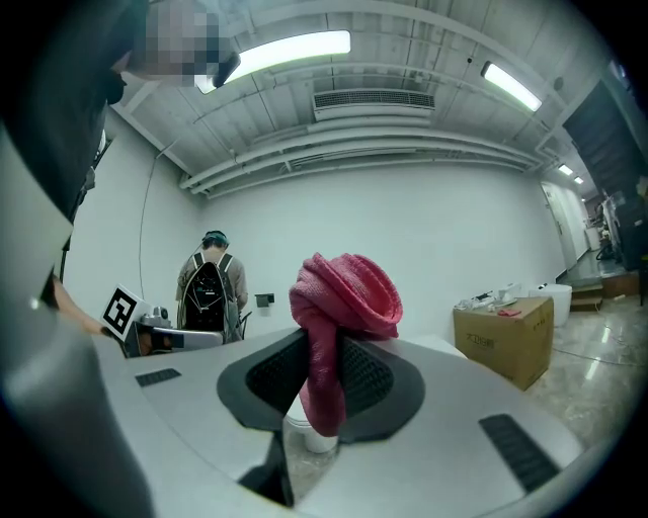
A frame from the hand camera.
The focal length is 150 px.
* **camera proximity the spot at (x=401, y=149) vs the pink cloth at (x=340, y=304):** The pink cloth at (x=340, y=304).
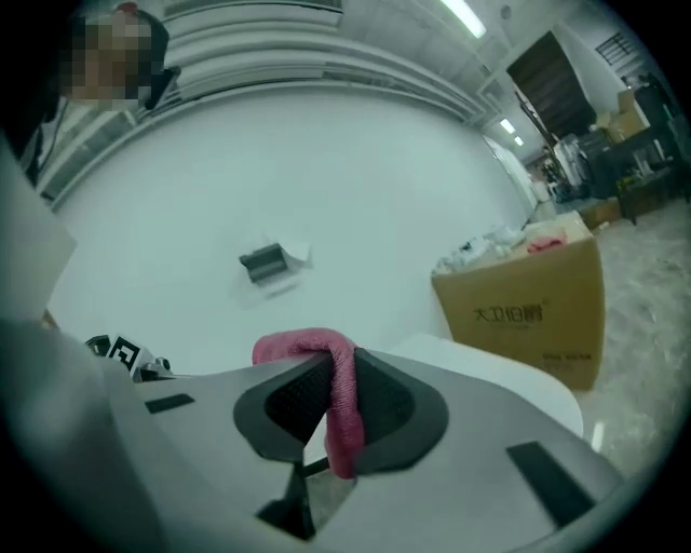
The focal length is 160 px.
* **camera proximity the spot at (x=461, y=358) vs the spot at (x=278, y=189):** The spot at (x=461, y=358).
